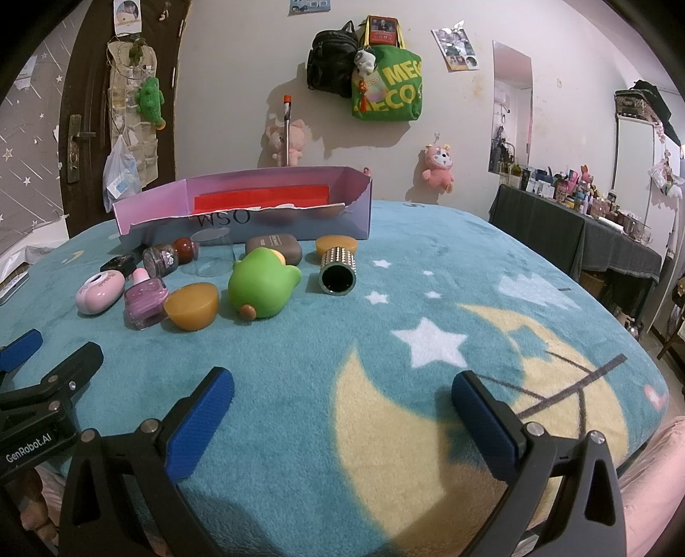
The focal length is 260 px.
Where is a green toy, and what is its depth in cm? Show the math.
Location: (262, 283)
Edges: (239, 312), (279, 256)
Span in pixels = √((279 - 239)² + (312 - 256)²) = 69 px
Physical span ≈ 4.2 cm
Distance = focal length · physical span / span in pixels = 260 · 4.2 / 69 = 15.8 cm
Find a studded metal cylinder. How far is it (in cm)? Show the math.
Location: (336, 273)
Edges: (337, 247), (337, 295)
Span in pixels = 295 - 247 = 48 px
Physical span ≈ 3.6 cm
Distance = focal length · physical span / span in pixels = 260 · 3.6 / 48 = 19.5 cm
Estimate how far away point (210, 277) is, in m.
0.203
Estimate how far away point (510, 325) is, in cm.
15.1
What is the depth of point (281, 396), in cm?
10.7
